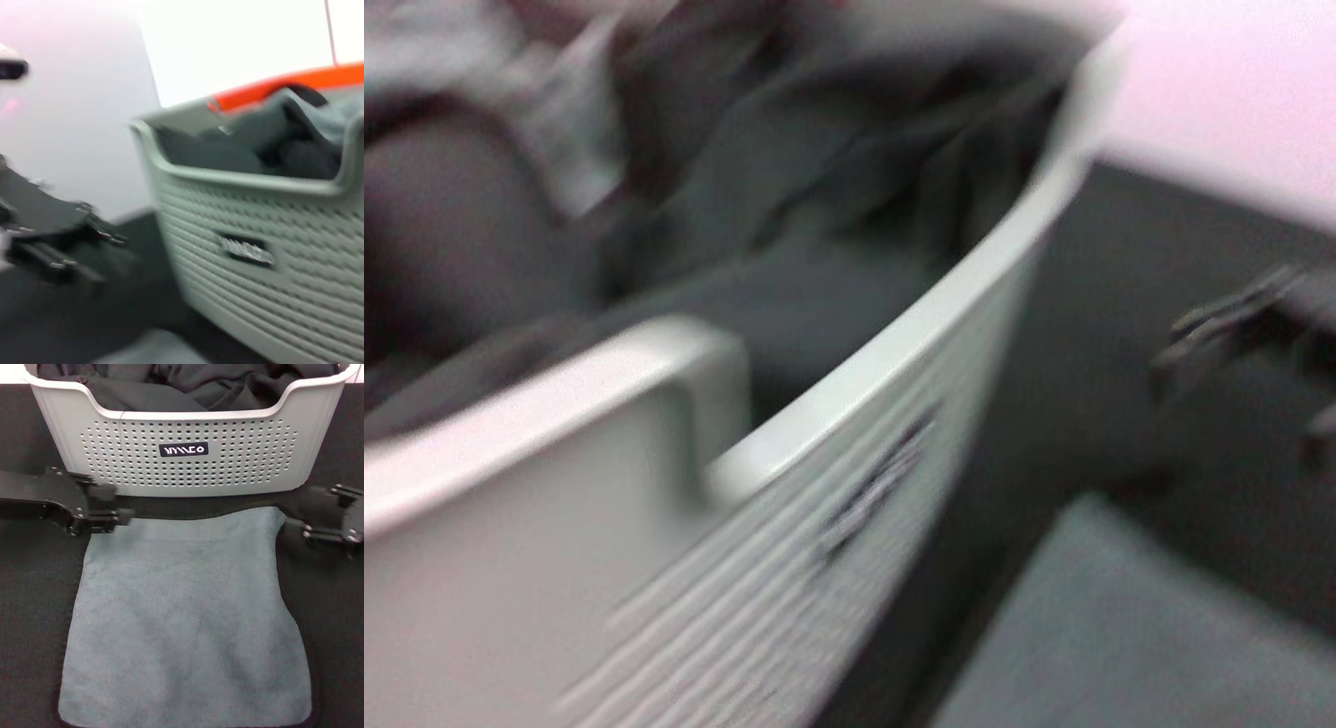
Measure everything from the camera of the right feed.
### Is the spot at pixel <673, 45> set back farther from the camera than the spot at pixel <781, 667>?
Yep

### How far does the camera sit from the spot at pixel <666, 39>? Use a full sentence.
In this image, the depth of the spot at pixel <666, 39> is roughly 32.1 centimeters.

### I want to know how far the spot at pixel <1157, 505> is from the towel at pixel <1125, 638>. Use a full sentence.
The segment joining the spot at pixel <1157, 505> and the towel at pixel <1125, 638> has a length of 9.4 centimeters.

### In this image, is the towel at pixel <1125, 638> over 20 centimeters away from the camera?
Yep

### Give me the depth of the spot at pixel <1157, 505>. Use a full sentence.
Measured from the camera, the spot at pixel <1157, 505> is 43.9 centimeters away.

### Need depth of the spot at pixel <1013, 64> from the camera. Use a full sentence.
Judging by eye, the spot at pixel <1013, 64> is 32.7 centimeters from the camera.

